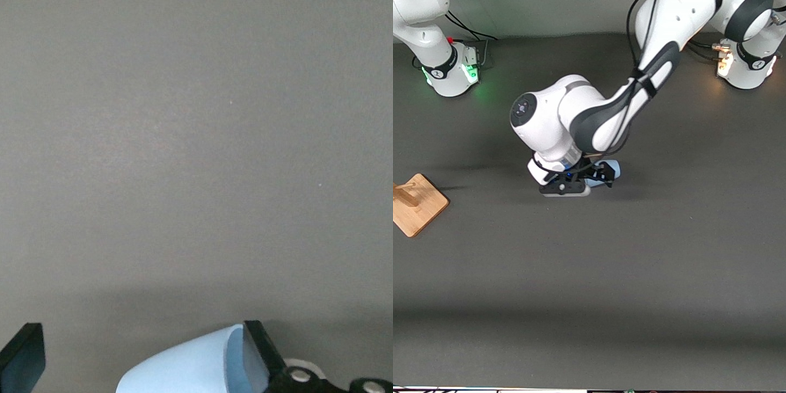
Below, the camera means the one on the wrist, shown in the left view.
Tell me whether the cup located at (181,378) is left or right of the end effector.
The cup located at (181,378)? right.
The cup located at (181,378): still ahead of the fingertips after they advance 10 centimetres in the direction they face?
No.
